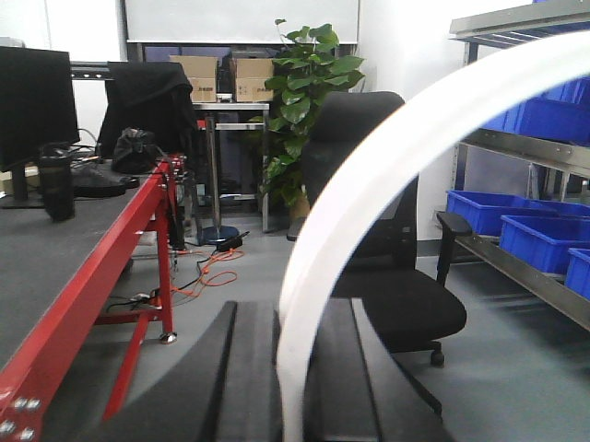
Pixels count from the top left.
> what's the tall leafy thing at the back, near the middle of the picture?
a potted green plant
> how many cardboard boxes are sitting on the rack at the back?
there are two cardboard boxes.
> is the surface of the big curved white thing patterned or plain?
plain and smooth
> If I drew a straight line from pixel (x=158, y=427) to the curved white PVC pipe at (x=369, y=184), how long would it be? (in inches)
2.0 inches
